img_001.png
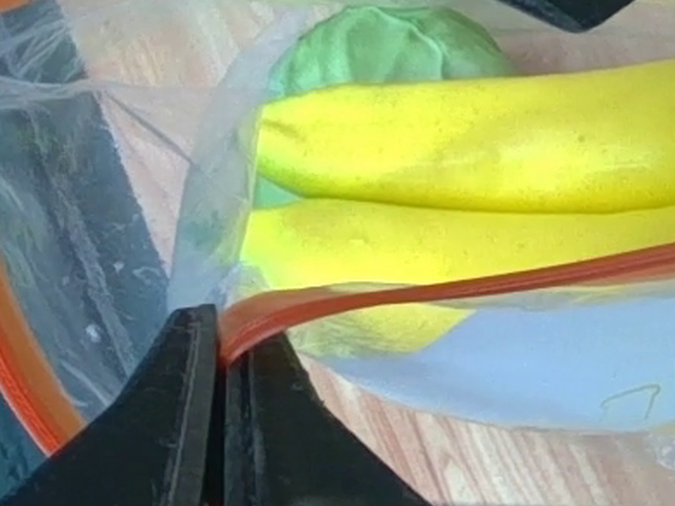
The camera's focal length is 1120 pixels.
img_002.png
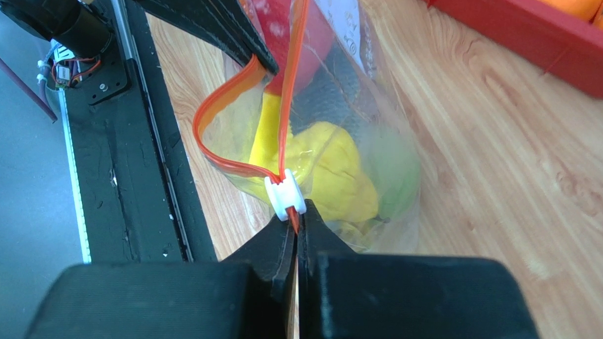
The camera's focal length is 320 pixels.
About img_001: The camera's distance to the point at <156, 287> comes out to 437 mm.
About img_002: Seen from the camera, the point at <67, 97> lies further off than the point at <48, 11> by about 97 mm.
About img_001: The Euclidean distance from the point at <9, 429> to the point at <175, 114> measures 149 mm.
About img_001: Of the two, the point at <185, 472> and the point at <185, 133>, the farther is the point at <185, 133>.
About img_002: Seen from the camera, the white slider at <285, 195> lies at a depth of 123 mm.
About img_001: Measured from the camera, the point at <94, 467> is 93 mm away.
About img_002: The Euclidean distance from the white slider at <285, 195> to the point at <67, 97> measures 506 mm.
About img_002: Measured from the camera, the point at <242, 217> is 366 mm away.
